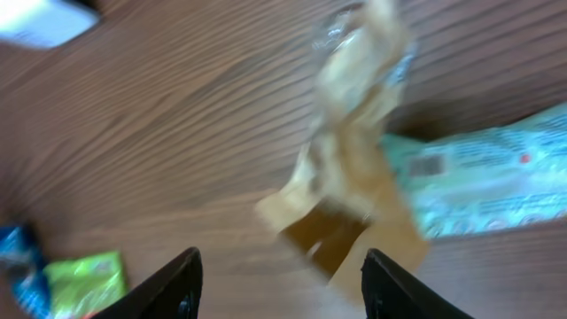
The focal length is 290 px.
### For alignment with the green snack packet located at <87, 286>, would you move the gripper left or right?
left

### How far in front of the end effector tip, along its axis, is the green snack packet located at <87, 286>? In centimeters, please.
20.2

